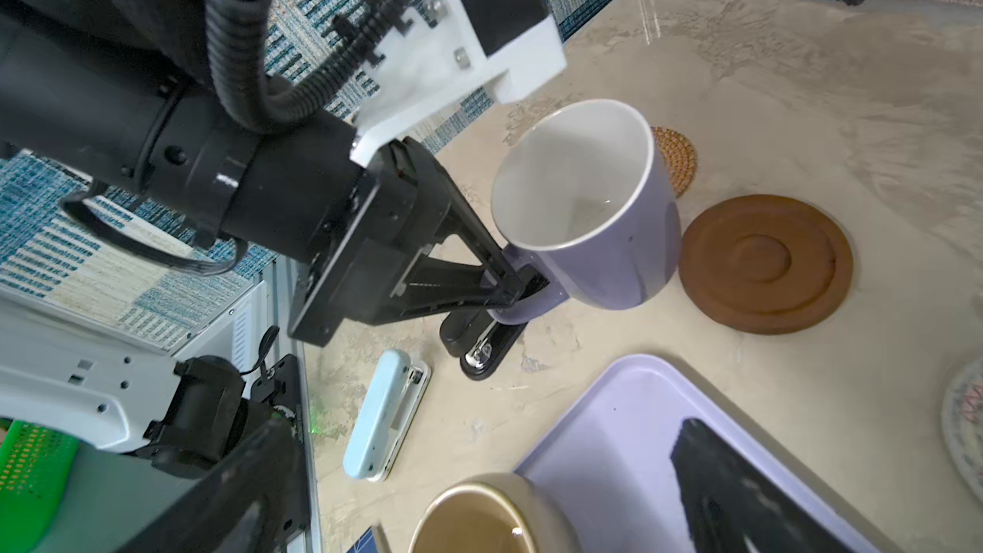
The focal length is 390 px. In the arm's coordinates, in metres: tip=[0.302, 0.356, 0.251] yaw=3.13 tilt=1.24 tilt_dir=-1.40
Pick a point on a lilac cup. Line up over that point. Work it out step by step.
Lilac cup: pixel (601, 243)
Going straight down, the gripper lands at: (650, 538)
Gap right in the image ≈ 0.034 m (measured in the arm's xy plane; from this camera angle, the point appears left of the landing spot)
Gap up in the image ≈ 0.084 m
Image right, in the arm's axes = (cos(yaw), sin(yaw)) = (cos(3.13), sin(3.13)) = (-1.000, 0.012)
Image up, in the arm's axes = (-sin(yaw), cos(yaw)) = (-0.012, -1.000)
Move = gap right * image right + gap up * image up = 0.034 * (-1.000, 0.012) + 0.084 * (-0.012, -1.000) = (-0.035, -0.084) m
Goal = tip + move = (0.302, 0.356) + (-0.035, -0.084) = (0.267, 0.272) m
Distance to move = sqrt((-0.035)^2 + (-0.084)^2) = 0.091 m
Lined up already (within 0.02 m)? 0.091 >= 0.02, so no
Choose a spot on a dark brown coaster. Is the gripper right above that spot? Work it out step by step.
Dark brown coaster: pixel (767, 262)
Going straight down, the gripper lands at: (650, 538)
Gap right in the image ≈ 0.131 m
Gap up in the image ≈ 0.151 m
Image right, in the arm's axes = (cos(yaw), sin(yaw)) = (cos(3.13), sin(3.13)) = (-1.000, 0.012)
Image up, in the arm's axes = (-sin(yaw), cos(yaw)) = (-0.012, -1.000)
Move = gap right * image right + gap up * image up = 0.131 * (-1.000, 0.012) + 0.151 * (-0.012, -1.000) = (-0.133, -0.149) m
Goal = tip + move = (0.302, 0.356) + (-0.133, -0.149) = (0.169, 0.207) m
Distance to move = sqrt((-0.133)^2 + (-0.149)^2) = 0.200 m
Lined up (within 0.02 m)? 0.200 >= 0.02, so no
